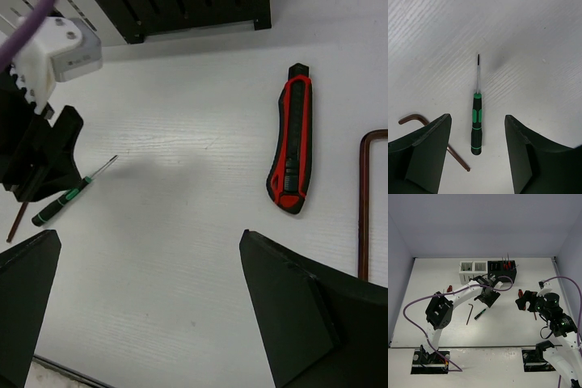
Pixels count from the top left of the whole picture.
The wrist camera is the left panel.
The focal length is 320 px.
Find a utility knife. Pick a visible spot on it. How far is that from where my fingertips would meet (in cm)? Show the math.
Where the fingertips would meet: pixel (147, 237), depth ≈ 14.9 cm
Utility knife: pixel (292, 136), depth ≈ 31.9 cm
Forward = object depth − fingertip depth = 31.9 − 14.9 = 17.0 cm
Right of the fingertips ≈ 14.6 cm
Down from the fingertips ≈ -7.7 cm
Total distance = √(forward² + right² + down²) = √(17.0² + 14.6² + (-7.7)²) = 23.7 cm
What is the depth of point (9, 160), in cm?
27.1
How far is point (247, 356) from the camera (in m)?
0.312
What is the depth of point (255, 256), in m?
0.124
